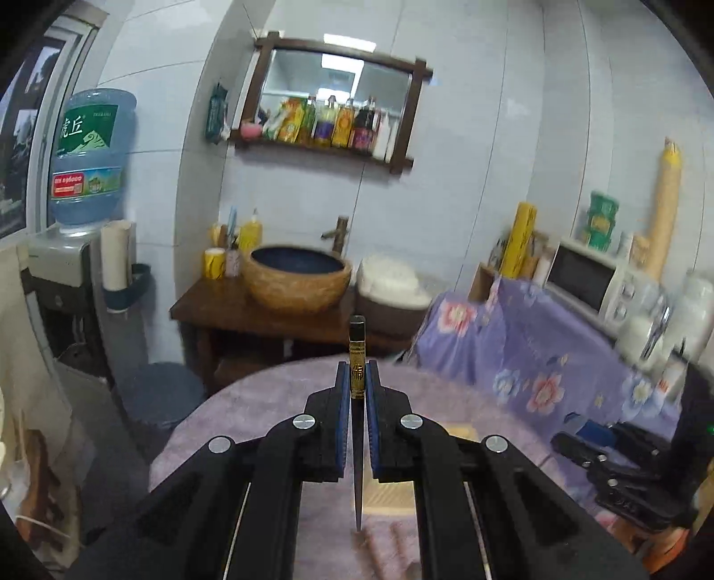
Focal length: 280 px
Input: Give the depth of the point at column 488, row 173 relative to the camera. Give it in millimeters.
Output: about 1131 millimeters
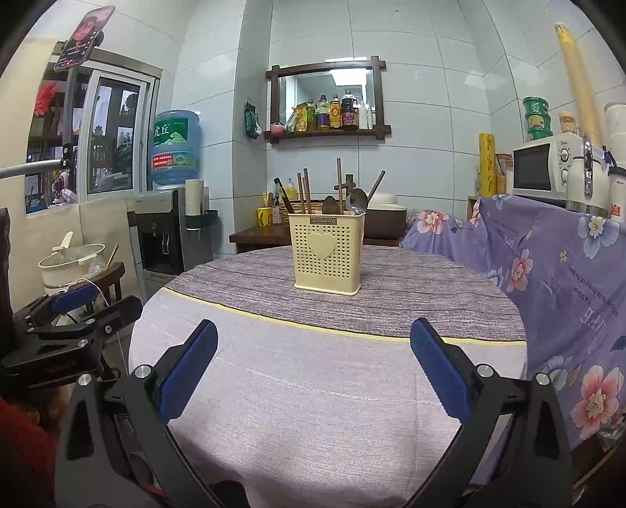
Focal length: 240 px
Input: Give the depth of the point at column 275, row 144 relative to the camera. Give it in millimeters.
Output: about 1436 millimeters
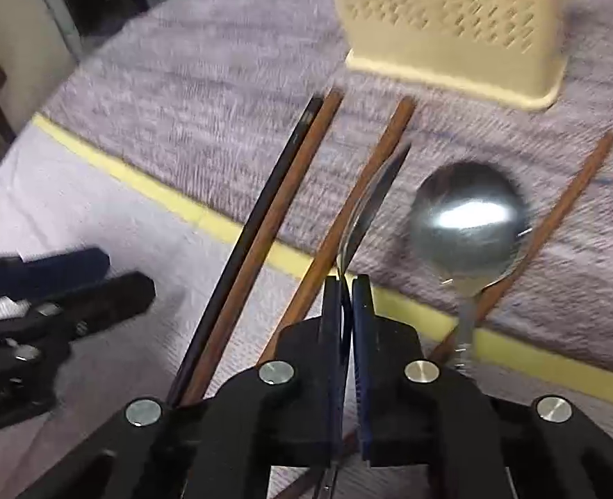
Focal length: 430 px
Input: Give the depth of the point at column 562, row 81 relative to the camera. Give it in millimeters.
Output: about 196 millimeters
